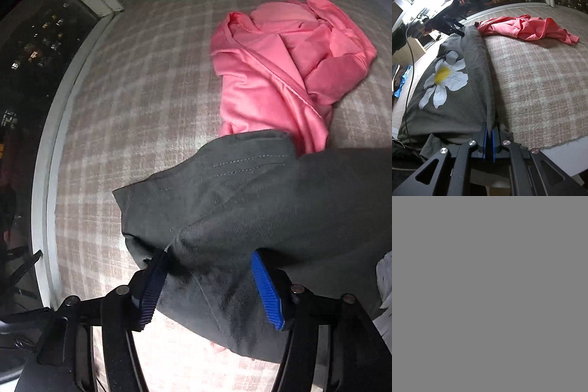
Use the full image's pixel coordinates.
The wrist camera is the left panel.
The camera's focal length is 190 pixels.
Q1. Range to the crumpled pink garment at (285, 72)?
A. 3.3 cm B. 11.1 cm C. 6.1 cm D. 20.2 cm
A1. B

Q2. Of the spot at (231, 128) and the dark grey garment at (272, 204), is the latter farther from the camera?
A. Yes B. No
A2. B

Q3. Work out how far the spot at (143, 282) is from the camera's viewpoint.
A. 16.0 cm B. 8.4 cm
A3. B

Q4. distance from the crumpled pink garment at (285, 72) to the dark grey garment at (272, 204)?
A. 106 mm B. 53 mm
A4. A

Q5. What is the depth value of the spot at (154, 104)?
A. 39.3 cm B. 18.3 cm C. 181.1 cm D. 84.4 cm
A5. B

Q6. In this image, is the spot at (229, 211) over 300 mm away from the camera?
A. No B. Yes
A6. A

